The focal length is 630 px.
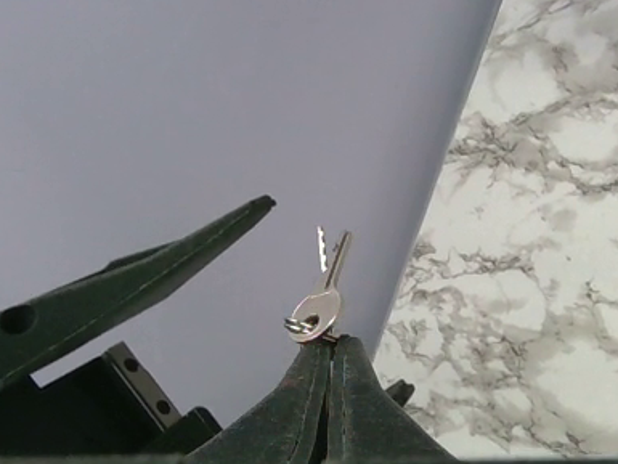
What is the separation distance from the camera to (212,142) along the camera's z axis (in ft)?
2.160

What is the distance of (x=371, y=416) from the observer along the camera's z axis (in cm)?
9.3

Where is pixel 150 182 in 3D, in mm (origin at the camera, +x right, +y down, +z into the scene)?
(-154, -48, 632)

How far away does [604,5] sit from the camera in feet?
1.935

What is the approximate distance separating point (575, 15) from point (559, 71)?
2.47 inches

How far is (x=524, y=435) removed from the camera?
0.484 metres

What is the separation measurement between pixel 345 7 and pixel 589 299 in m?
0.426

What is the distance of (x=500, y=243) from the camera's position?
59.1 cm

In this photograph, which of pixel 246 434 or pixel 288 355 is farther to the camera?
pixel 288 355

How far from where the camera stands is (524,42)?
0.676 metres

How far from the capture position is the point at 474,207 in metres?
0.644

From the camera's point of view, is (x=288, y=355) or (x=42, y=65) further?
(x=288, y=355)

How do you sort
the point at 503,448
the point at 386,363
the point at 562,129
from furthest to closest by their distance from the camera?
the point at 386,363, the point at 562,129, the point at 503,448

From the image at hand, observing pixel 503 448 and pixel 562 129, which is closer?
pixel 503 448

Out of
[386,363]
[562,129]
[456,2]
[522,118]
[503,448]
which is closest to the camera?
[503,448]

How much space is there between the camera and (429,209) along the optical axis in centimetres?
71.3

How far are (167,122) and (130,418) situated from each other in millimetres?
441

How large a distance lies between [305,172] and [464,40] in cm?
27.8

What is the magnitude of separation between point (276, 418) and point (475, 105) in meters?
0.666

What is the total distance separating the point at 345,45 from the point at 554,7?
0.744ft

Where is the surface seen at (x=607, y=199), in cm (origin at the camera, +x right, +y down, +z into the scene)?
(24.5, -2.7, 50.1)

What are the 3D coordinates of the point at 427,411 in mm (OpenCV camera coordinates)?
(114, 173, 591)

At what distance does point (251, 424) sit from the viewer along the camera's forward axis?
9.3 centimetres
